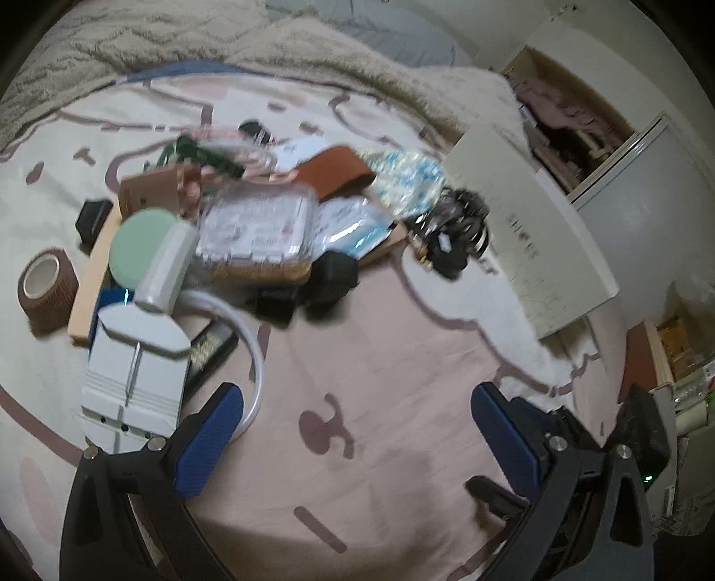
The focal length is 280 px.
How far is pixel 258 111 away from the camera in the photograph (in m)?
0.24

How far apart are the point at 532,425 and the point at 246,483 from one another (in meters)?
0.12

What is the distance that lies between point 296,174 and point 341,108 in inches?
8.81

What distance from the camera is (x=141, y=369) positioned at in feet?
0.29

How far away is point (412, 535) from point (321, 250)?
0.613ft

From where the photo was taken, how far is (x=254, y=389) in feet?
0.43

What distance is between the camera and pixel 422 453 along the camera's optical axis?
0.15m

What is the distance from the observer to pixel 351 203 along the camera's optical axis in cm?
18.8

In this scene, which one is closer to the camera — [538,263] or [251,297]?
[251,297]

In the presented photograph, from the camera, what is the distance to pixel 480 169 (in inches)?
12.57

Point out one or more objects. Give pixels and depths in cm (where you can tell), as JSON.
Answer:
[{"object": "brown tape roll", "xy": [45, 281]}, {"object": "green round tin", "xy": [140, 247], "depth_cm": 11.2}, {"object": "clear plastic box", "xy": [256, 231]}, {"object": "open cupboard", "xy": [576, 120]}]

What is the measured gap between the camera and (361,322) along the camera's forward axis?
7.07 inches

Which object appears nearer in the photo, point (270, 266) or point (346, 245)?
point (270, 266)

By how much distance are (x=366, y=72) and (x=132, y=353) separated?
1.585ft

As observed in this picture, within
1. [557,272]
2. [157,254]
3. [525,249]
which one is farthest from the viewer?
[525,249]

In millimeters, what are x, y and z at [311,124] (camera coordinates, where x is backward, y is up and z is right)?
(-271, 215, -52)

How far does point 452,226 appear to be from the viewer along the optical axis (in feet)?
0.86

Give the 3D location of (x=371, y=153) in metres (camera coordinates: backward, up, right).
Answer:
(-0.235, 0.147, 0.015)
